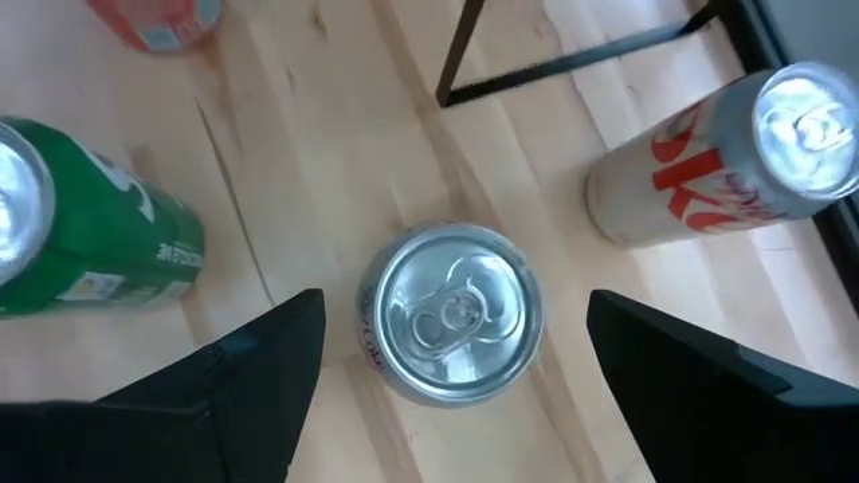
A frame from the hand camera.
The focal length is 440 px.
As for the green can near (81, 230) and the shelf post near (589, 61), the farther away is the shelf post.
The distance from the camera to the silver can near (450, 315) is 13.4 centimetres.
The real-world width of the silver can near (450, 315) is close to 5.8 centimetres.
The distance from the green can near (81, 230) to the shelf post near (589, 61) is 29.3 centimetres.
